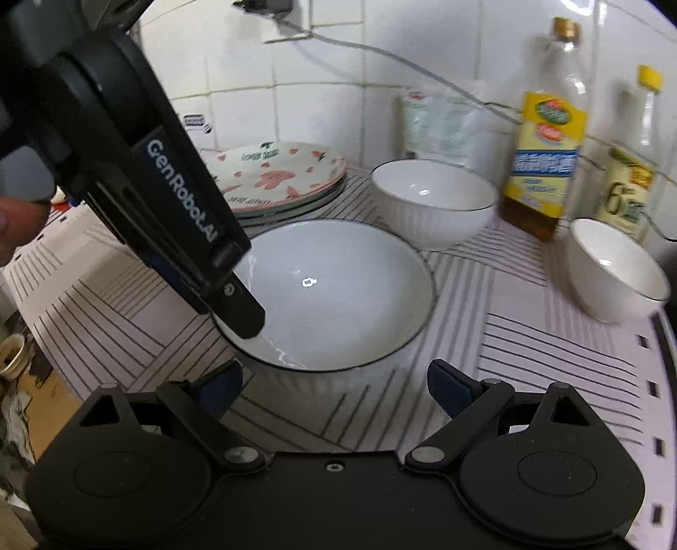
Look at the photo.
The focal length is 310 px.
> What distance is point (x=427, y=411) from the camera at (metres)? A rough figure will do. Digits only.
0.16
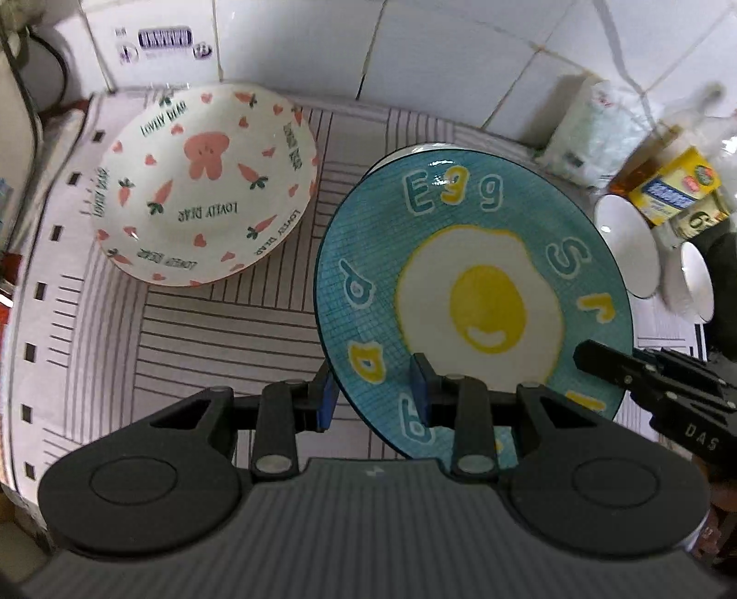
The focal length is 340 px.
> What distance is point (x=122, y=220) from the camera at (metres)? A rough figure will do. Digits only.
0.23
